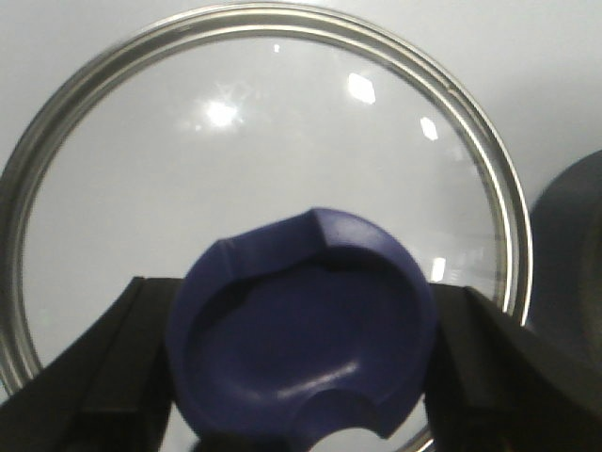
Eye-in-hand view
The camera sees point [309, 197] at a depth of 28.8cm.
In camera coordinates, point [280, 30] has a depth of 18.3cm.
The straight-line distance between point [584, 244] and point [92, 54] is 31.1cm.
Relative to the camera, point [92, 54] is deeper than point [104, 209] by 4.8cm.
